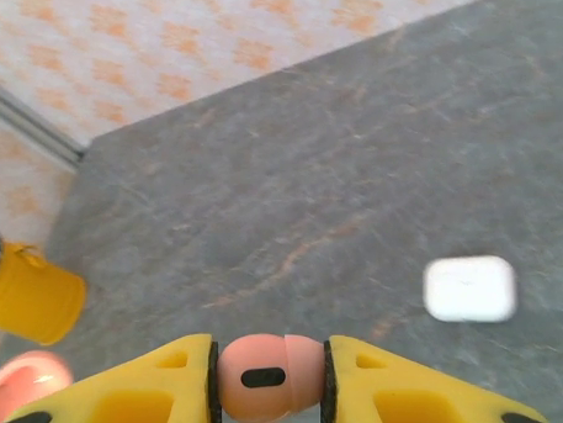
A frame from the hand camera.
Depth-wise, how much farther is point column 414, row 88 than the coral-pink earbud @ column 267, row 371? 391 millimeters
How far away from the viewer does point column 495, row 42 sit? 446 millimeters
How far does the camera sit from point column 269, row 116? 579 millimeters
What's the distance from my viewpoint to point column 313, row 157? 504 millimeters
I want to know how far point column 498, row 95 is from the camera. 416 millimeters
Is it the case that point column 559, row 357 is closer to the camera than point column 367, row 411? Answer yes or no. no
how far apart the coral-pink earbud @ column 267, row 371 and point column 367, row 411 21 millimeters
Based on this photo, what's the distance between point column 269, row 116 and point column 414, row 88? 181 millimeters
